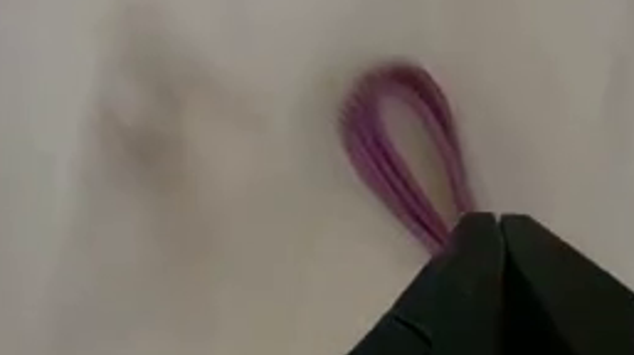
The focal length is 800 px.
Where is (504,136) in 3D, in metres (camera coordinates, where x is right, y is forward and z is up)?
(0.055, 0.228, 0.012)

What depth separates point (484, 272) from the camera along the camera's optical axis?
8.4 centimetres

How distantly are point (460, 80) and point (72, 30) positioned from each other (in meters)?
0.108

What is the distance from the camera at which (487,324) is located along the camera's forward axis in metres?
0.073

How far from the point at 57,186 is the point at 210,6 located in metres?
0.065

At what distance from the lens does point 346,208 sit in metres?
0.231

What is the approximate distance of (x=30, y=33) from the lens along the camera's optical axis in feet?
0.735

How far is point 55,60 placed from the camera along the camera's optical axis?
225 millimetres

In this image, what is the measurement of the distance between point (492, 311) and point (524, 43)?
0.531 feet

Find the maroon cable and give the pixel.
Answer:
(413, 141)

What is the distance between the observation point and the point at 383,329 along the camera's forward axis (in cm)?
7.2

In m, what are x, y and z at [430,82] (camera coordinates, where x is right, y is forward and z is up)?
(0.033, 0.224, 0.027)

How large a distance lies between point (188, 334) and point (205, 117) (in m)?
0.062

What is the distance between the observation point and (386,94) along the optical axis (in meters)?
0.223

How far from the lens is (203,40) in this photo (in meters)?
0.224
